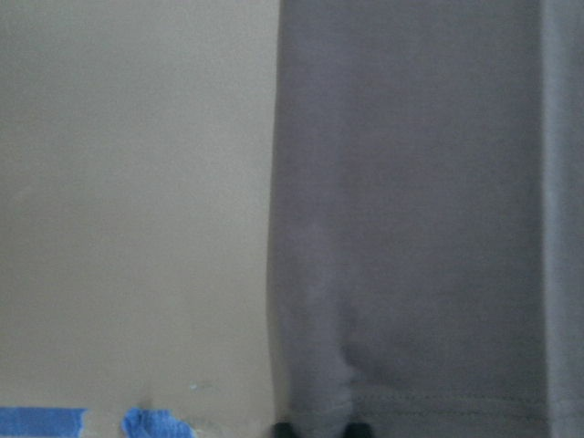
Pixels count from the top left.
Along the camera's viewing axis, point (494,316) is 164 mm out.
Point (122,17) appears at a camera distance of 154 mm.
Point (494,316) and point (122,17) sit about 179 mm from each other.
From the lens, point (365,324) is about 159 mm away.
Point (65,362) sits 148 mm from the camera.
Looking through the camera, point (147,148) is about 154 mm away.
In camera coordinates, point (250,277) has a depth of 155 mm.
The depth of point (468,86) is 167 mm.
